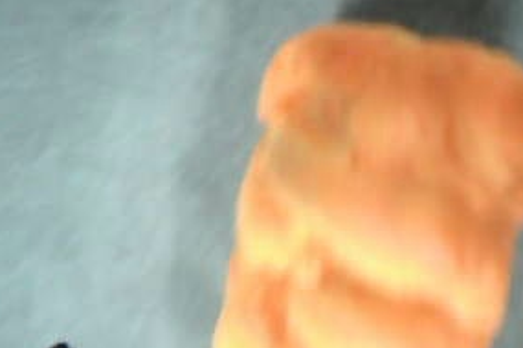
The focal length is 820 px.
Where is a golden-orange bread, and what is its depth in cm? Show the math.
Location: (388, 191)
Edge pixels: (227, 275), (497, 331)
Span in pixels = √((497 - 227)² + (331 - 275)²) = 276 px
Actual span ≈ 5.1 cm
Depth = focal length × actual span / span in pixels = 820 × 5.1 / 276 = 15.2 cm
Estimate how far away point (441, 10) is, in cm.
17.8
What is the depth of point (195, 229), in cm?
20.0
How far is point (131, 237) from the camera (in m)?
0.20
